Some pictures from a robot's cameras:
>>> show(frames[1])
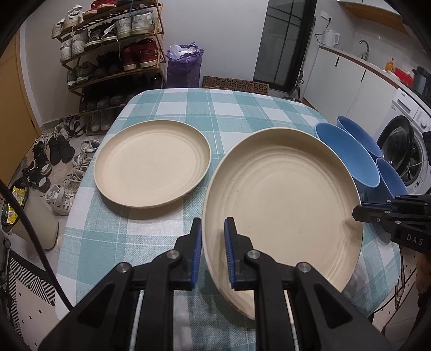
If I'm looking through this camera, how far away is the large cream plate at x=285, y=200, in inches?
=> 6.2
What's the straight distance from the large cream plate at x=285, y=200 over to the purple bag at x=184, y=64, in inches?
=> 31.6
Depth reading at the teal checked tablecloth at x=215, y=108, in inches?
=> 16.4
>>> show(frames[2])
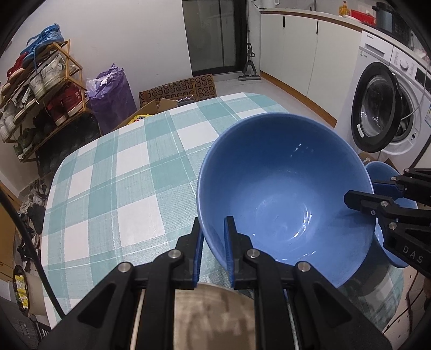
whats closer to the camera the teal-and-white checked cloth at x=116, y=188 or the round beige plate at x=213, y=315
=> round beige plate
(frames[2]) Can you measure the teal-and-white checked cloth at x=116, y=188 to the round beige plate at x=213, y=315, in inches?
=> 10.5
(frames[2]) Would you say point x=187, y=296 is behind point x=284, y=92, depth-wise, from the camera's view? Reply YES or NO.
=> NO
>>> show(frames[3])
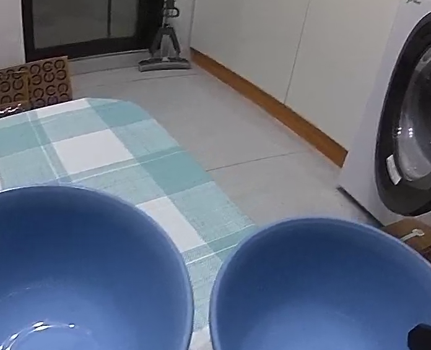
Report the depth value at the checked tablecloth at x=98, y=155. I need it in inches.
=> 16.8
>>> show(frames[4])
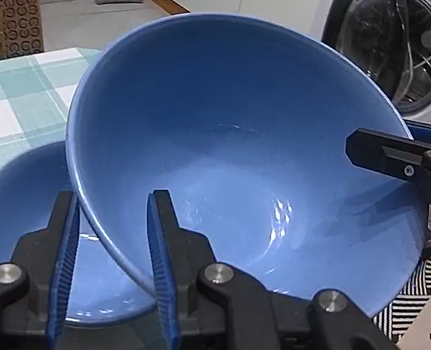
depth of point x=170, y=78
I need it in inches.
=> 7.6
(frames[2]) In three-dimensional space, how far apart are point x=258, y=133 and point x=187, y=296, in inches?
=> 7.9
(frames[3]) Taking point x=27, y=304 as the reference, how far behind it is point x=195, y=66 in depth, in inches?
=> 71.7
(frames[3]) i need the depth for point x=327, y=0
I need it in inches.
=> 47.9
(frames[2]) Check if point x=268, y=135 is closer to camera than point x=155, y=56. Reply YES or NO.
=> YES
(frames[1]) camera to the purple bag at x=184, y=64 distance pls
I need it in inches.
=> 26.1
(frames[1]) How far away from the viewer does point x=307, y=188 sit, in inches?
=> 6.5
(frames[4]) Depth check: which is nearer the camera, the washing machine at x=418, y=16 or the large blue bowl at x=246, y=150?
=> large blue bowl
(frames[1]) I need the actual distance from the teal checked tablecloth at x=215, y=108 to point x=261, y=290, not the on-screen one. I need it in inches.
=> 17.1
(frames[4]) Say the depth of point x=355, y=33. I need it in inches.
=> 40.3
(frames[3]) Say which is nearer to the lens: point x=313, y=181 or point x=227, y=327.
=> point x=227, y=327
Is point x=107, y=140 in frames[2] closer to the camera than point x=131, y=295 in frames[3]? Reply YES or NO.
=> NO
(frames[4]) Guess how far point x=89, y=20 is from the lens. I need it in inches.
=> 64.2
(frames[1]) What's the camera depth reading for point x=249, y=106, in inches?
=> 17.8
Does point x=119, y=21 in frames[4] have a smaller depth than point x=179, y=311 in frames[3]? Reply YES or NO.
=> NO
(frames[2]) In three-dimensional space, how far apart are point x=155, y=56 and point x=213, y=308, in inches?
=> 43.8
